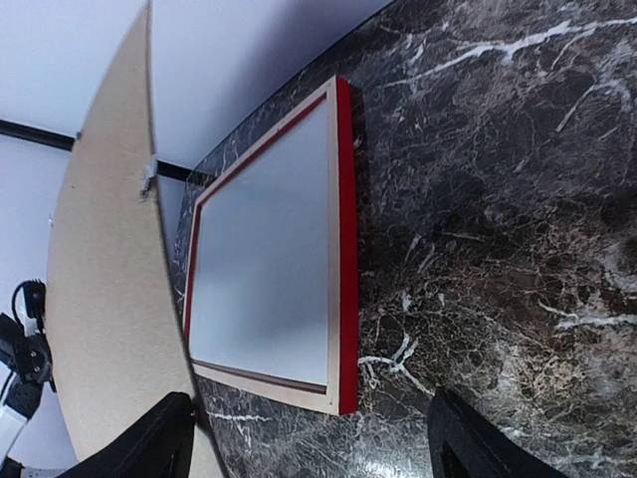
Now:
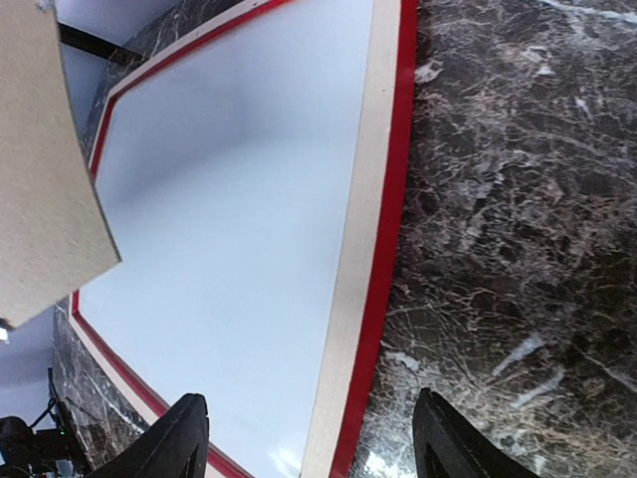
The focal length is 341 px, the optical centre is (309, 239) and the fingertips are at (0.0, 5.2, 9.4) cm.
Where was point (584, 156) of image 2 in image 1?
[420, 149]
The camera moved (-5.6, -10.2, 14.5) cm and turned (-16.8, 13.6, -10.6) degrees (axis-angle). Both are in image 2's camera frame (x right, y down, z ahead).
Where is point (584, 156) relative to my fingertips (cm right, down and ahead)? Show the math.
In image 1: (420, 149)
Lens distortion: too large to triangulate
Depth by eye ≈ 9.7 cm
Right of the camera ≈ 10.4 cm
Down from the camera ≈ -3.1 cm
Offset = (right, down, depth) - fingertips = (10.4, -3.1, 9.7) - (0.0, 5.2, 9.4) = (10.4, -8.3, 0.3) cm
Between the fingers? no
